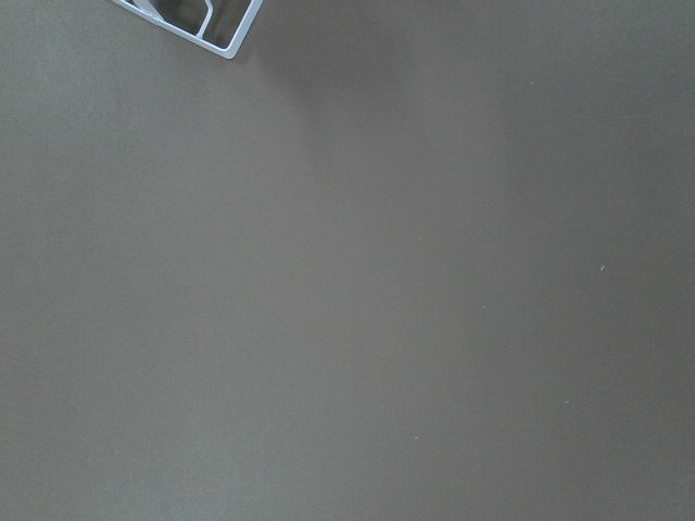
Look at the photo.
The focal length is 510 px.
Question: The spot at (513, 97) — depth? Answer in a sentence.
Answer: The camera sees the spot at (513, 97) at a depth of 375 mm.

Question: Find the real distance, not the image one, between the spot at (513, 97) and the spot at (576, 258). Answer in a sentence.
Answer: Measured point to point, the spot at (513, 97) and the spot at (576, 258) are 128 mm apart.

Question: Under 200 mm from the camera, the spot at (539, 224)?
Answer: Nope

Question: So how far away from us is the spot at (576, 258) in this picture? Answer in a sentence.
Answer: The z-distance from the camera to the spot at (576, 258) is 369 mm.

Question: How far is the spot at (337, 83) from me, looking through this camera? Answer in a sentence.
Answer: Seen from the camera, the spot at (337, 83) lies at a depth of 382 mm.

